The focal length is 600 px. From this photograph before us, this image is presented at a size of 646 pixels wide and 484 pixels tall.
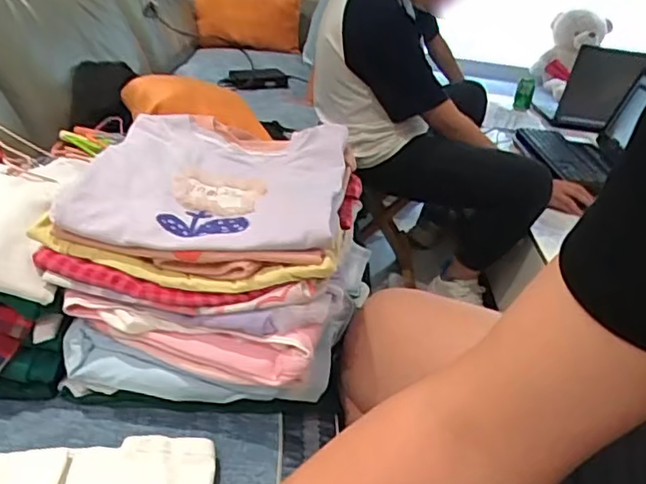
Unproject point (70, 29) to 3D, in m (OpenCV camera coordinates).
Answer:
(-0.507, -0.428, 1.209)

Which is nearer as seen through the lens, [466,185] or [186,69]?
[466,185]

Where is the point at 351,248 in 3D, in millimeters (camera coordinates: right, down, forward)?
(41, 9, 864)

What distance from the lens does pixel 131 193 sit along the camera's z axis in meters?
0.643

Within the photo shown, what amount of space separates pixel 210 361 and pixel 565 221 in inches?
41.04

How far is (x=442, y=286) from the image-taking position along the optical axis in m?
1.627

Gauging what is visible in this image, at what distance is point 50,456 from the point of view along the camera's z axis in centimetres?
58.1

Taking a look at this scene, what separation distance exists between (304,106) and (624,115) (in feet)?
2.934

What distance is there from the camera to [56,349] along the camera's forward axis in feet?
2.101

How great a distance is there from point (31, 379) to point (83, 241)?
0.162 meters

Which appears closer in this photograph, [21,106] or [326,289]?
[326,289]

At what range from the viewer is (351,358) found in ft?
2.253

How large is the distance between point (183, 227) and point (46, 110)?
25.90 inches

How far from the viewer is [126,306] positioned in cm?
60.1

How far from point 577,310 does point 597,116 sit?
1833mm

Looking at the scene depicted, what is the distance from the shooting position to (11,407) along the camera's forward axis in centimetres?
64.2

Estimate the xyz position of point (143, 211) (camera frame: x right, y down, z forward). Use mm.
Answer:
(-185, -31, 619)

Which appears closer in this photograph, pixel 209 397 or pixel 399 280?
pixel 209 397

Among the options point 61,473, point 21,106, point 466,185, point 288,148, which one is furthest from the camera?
point 466,185

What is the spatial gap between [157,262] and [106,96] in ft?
2.281

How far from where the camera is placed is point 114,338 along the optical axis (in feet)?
2.044

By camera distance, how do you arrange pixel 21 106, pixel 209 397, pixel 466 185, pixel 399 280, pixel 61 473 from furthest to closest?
pixel 399 280, pixel 466 185, pixel 21 106, pixel 209 397, pixel 61 473

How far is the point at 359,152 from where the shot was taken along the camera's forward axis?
1.431m
